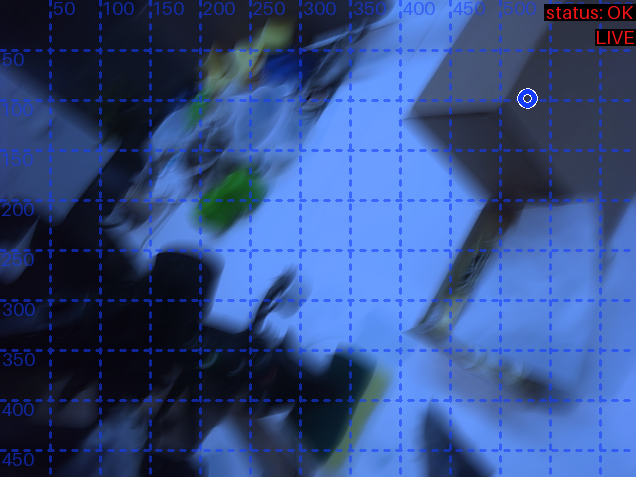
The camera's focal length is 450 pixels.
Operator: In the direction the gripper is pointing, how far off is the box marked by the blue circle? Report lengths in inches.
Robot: 9.2 inches.
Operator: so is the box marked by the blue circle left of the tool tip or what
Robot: Nope.
